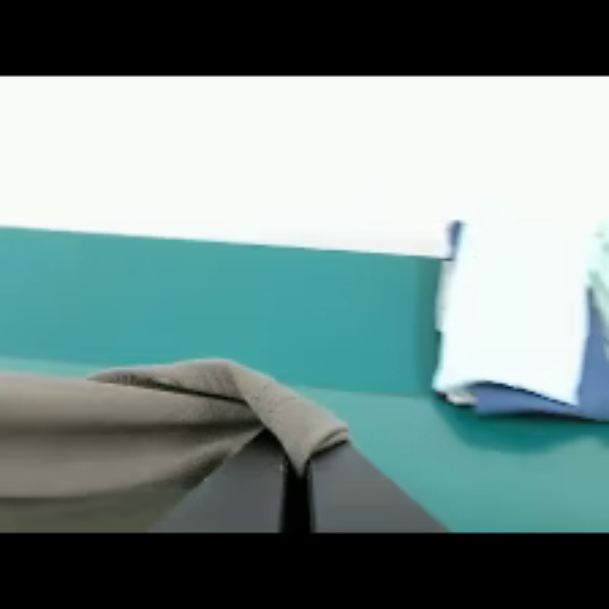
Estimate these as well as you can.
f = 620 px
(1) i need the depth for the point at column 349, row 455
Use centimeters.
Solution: 14.2 centimeters
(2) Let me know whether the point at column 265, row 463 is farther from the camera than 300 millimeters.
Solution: no
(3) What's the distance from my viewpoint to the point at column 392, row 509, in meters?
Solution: 0.114 meters
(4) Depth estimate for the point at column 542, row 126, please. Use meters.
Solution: 0.966 meters
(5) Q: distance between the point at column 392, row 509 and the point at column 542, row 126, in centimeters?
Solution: 101.0 centimeters
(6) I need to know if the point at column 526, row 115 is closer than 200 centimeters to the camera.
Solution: yes
